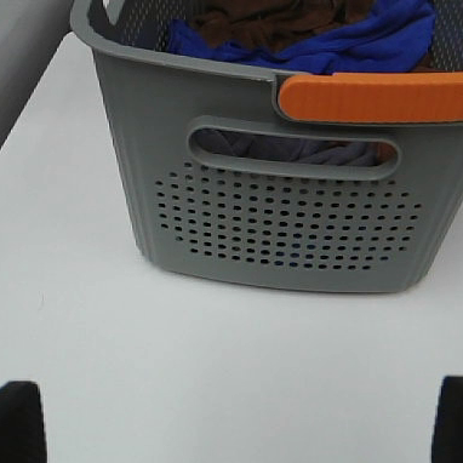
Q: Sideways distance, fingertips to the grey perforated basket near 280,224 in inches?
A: Right 1.2 inches.
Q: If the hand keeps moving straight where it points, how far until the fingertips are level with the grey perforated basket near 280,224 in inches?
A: 10.9 inches.
